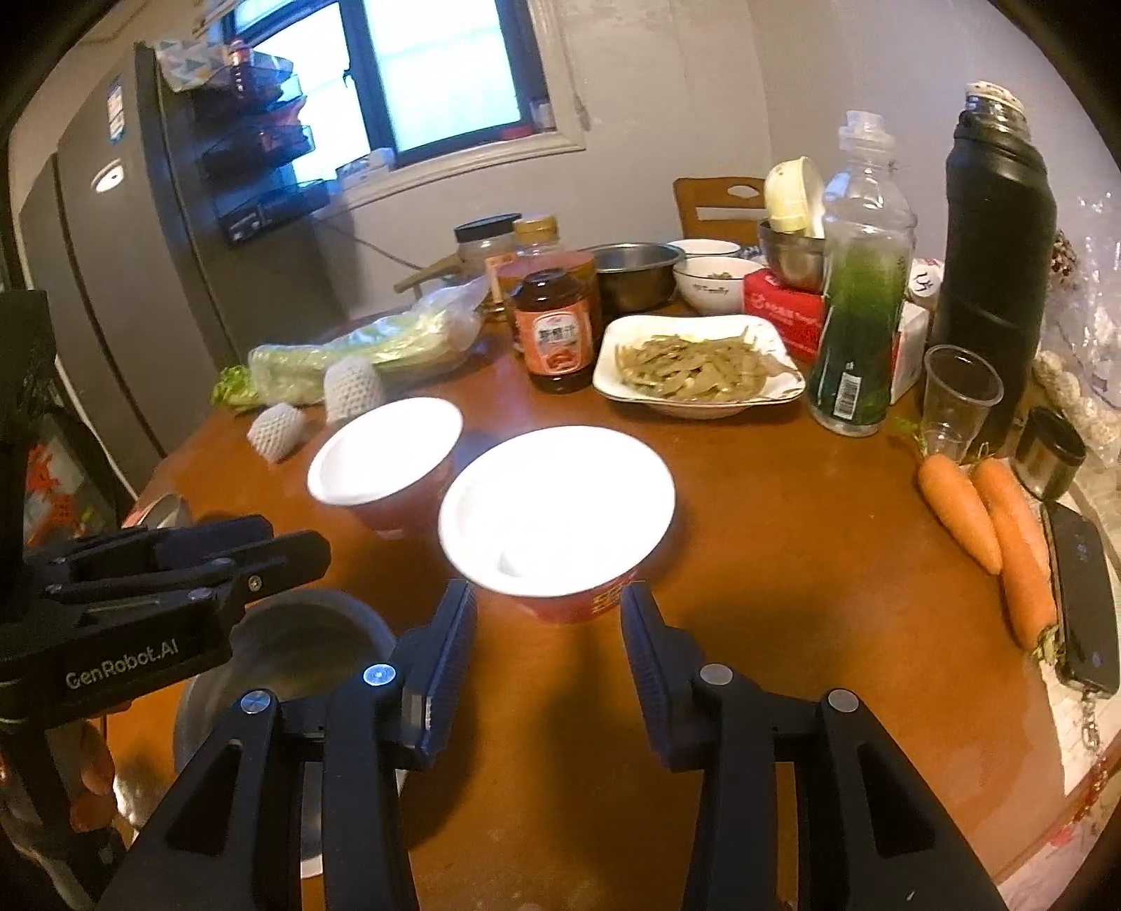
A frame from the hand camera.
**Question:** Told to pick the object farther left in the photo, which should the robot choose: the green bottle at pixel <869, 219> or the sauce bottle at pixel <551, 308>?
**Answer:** the sauce bottle

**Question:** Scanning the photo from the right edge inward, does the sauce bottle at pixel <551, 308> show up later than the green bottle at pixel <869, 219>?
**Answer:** yes

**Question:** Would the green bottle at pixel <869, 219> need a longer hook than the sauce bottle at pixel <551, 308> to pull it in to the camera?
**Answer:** no

